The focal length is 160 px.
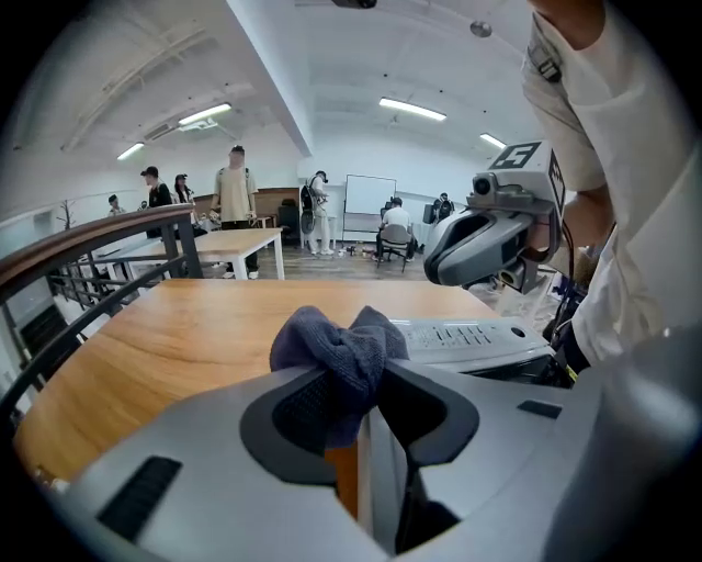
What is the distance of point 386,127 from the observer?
300.7 cm

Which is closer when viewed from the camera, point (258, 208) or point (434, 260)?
point (434, 260)

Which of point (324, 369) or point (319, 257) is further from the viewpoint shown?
point (319, 257)

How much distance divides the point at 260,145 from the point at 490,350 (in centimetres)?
491.3

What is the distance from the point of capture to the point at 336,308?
0.34 m

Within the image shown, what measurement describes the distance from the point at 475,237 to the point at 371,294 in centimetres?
30.2

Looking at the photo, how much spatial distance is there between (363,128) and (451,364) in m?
4.54

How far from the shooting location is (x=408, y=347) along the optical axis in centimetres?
14.5

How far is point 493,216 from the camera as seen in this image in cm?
12.4

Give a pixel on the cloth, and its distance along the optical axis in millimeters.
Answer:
(340, 345), 100 millimeters

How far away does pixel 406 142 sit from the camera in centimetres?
317.1

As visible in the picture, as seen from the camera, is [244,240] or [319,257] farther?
[319,257]

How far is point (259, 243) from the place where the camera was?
1019 mm

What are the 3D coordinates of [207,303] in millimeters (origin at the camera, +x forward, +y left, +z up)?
(306, 326, -54)

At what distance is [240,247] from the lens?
2.690ft

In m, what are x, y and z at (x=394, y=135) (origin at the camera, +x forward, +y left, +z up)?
(3.097, -1.005, 3.385)

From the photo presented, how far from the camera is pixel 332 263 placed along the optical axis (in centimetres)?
281.9

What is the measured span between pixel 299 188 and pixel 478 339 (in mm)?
4308
